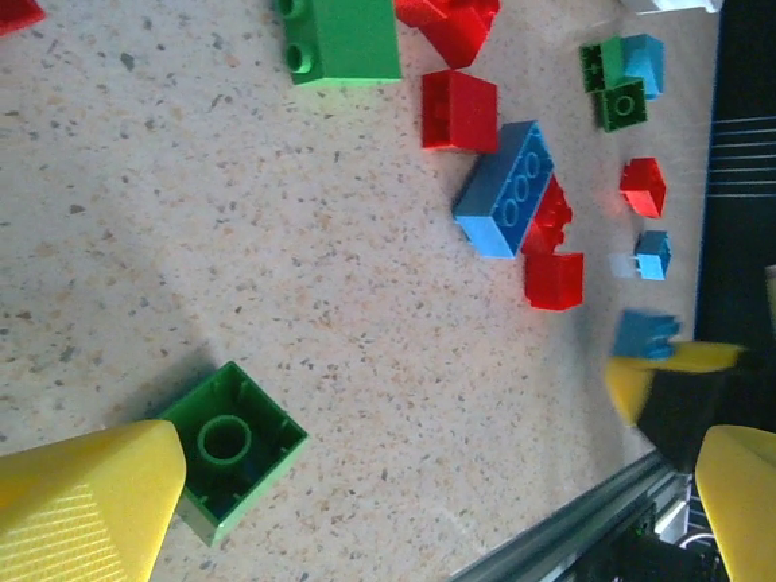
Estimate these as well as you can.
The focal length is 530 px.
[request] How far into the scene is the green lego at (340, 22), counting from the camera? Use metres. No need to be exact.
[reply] 0.17 metres
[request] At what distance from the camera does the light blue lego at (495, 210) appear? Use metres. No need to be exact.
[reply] 0.24 metres
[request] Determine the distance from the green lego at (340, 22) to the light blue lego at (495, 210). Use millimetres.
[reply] 109 millimetres
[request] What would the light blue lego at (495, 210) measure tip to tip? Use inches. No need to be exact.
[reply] 3 inches
